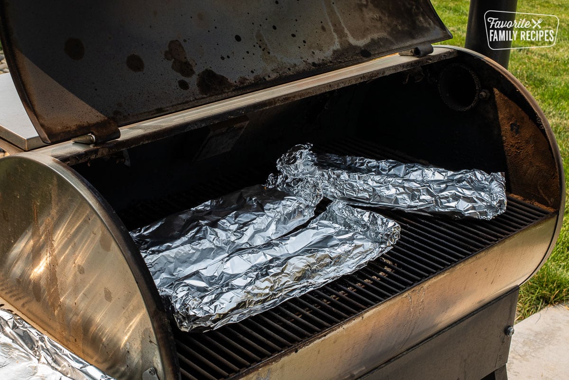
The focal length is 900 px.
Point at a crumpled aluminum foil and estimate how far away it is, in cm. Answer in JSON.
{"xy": [281, 268], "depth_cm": 136.0}
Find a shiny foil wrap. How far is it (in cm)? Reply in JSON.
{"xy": [398, 184], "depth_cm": 162.0}
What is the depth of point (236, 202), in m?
1.599
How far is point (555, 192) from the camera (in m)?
1.605
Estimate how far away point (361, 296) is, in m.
1.347
